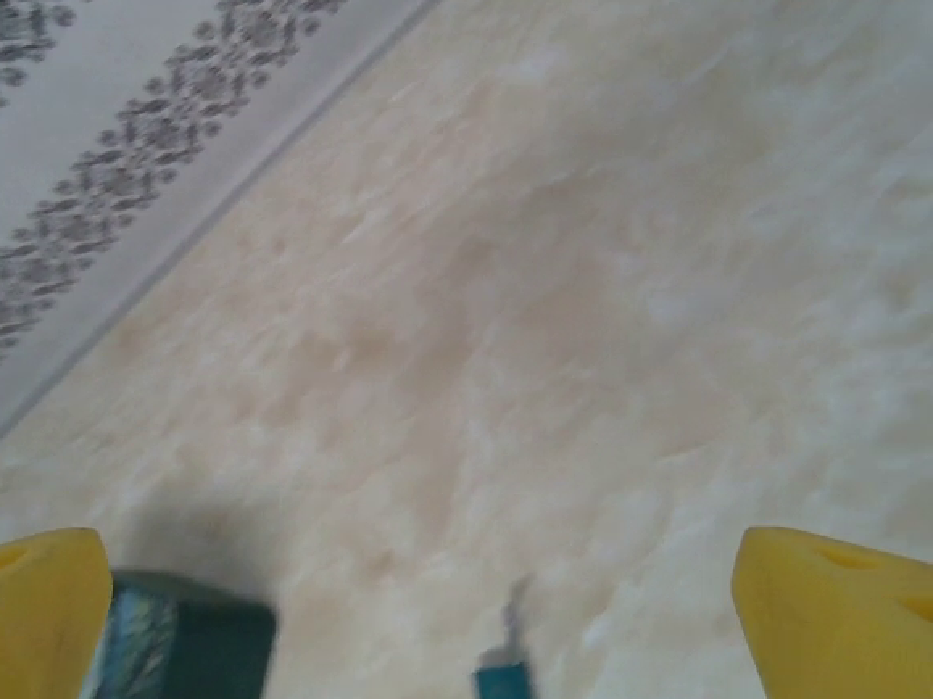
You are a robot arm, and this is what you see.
- Relative to the fingertips, is the key near x=503, y=665 or the tin near x=176, y=653 nearer?
- the key
